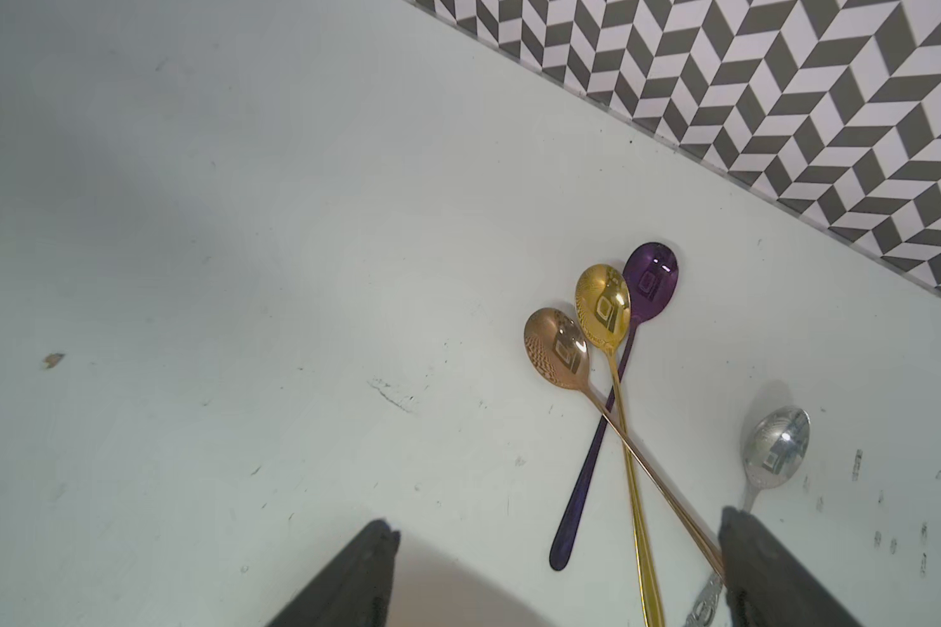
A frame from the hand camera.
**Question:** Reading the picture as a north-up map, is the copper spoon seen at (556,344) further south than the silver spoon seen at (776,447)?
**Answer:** no

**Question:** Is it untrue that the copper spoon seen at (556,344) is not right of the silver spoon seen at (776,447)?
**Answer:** no

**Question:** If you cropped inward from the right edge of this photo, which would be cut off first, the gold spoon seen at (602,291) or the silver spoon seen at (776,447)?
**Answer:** the silver spoon

